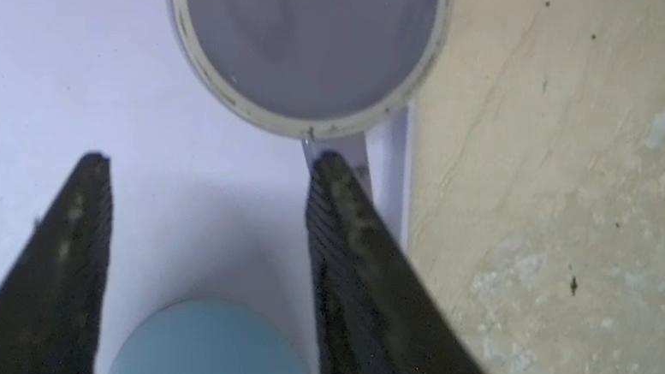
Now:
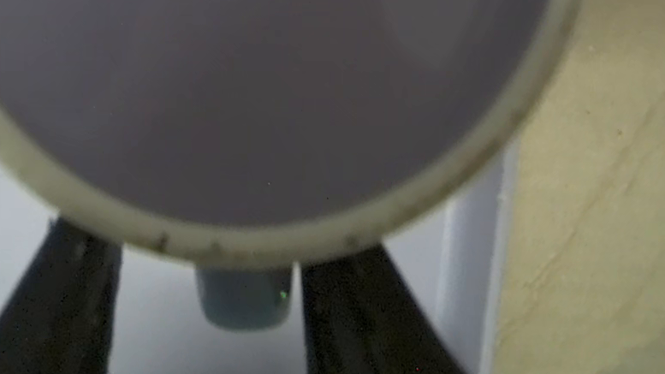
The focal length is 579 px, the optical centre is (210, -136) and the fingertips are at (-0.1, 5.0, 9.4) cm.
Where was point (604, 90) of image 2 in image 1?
[475, 49]
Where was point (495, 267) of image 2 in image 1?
[408, 174]
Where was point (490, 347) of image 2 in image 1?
[408, 233]
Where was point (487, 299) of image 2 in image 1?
[403, 197]
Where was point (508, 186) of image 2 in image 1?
[417, 115]
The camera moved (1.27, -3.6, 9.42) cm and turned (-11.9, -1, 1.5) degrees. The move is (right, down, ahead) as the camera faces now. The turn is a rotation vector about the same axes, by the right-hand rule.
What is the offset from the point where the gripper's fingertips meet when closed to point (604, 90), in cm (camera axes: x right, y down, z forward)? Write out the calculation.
Match in image 1: (475, 49)
Lens distortion: small
Without the rotation = (475, 49) rotated by (11.9, 1, -1.5) degrees = (479, -83)
Shift in y = -83 - 90 = -173 px
Pixels from centre = -83 - (-136) = 53 px
Depth = (focal length * move down - pixels from centre * move ahead) / shift = (579 * (-3.6) - 53 * 9.42) / (-173) = (-2084.4 - 499.26) / (-173) = -2583.66 / (-173) = 14.9 cm
Right of the camera: about 10.2 cm
Down from the camera: about 5.4 cm
Offset = (right, down, depth) - fingertips = (10.2, 5.4, 14.9) - (-0.1, 5.0, 9.4) = (10.3, 0.4, 5.5) cm
Would closing now pinch that exact spot? no
